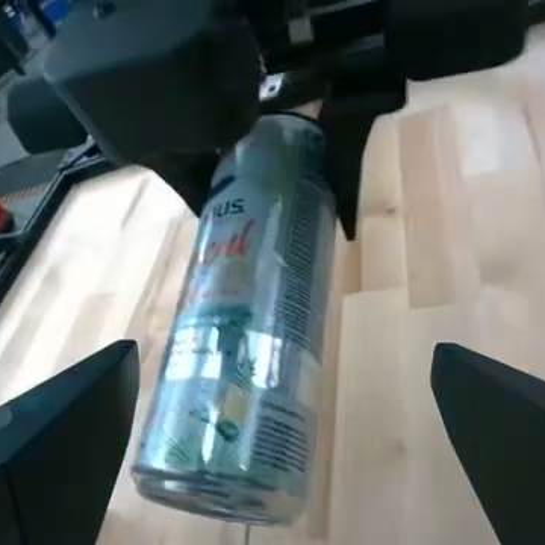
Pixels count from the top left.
The width across the tall can works out to 5.1 cm.
